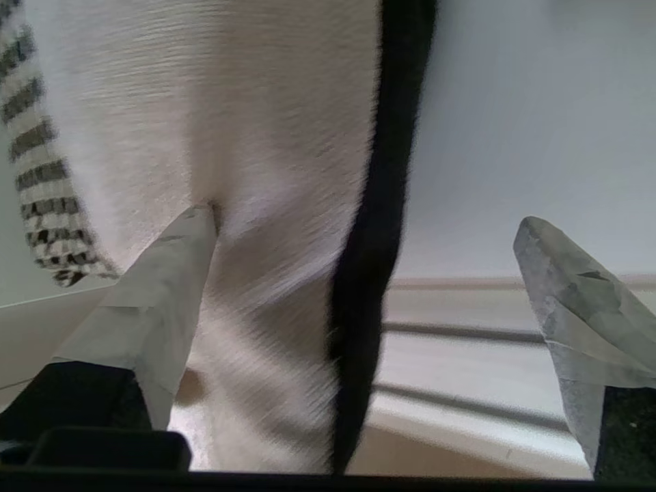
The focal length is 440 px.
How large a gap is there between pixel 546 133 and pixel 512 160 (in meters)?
0.02

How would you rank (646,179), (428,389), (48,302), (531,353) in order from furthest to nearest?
(48,302) → (428,389) → (531,353) → (646,179)

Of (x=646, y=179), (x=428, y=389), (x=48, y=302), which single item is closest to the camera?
(x=646, y=179)

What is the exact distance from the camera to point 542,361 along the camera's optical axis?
20.1 cm

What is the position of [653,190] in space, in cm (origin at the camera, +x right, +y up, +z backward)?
(11.9, 2.0, -16.0)

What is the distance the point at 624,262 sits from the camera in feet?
0.57

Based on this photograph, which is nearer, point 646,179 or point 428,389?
point 646,179

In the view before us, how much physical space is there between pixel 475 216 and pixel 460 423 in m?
0.12

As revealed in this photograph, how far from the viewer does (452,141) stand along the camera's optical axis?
211 millimetres

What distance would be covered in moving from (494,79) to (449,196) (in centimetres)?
5.6

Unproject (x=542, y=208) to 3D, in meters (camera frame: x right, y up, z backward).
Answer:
(0.092, 0.016, -0.188)

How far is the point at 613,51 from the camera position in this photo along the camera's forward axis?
0.524 ft

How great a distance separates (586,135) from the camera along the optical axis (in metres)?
0.17

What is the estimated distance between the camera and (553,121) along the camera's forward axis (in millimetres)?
178

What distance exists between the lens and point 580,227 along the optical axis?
0.18 metres

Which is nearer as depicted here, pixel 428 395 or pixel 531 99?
pixel 531 99

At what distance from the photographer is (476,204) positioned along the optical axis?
0.21 meters

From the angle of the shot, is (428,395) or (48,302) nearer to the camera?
(428,395)

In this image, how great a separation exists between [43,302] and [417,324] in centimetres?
45.7

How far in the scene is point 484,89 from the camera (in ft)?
0.64

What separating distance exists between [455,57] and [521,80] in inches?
1.32

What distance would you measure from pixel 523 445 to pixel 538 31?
18.9 cm

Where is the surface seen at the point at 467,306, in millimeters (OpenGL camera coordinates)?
(71, -31, -224)
